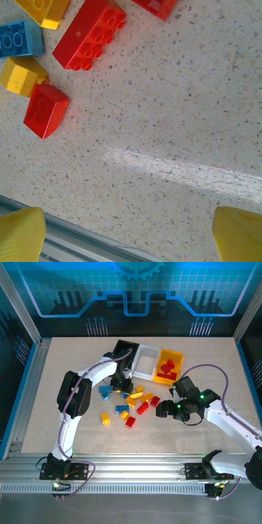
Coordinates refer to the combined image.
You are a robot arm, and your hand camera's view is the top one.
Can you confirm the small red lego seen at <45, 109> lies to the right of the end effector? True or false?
false
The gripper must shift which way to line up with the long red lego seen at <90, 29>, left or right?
left
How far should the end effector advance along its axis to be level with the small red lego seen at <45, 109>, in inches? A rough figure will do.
6
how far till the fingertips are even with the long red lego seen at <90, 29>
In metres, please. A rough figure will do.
0.13
